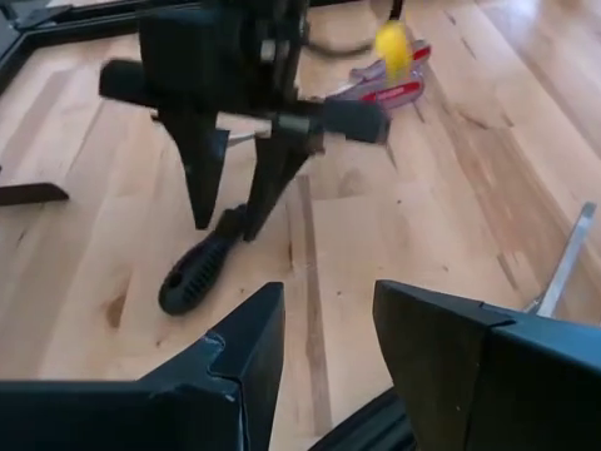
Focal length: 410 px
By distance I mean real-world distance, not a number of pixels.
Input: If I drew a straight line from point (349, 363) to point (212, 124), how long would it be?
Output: 0.171 meters
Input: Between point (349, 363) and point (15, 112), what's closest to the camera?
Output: point (349, 363)
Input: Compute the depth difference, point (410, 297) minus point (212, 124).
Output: -0.179 meters
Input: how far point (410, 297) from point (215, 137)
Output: 0.218 meters
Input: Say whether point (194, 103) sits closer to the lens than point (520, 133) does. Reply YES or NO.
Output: YES
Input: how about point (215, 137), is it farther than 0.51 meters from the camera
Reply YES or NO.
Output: NO
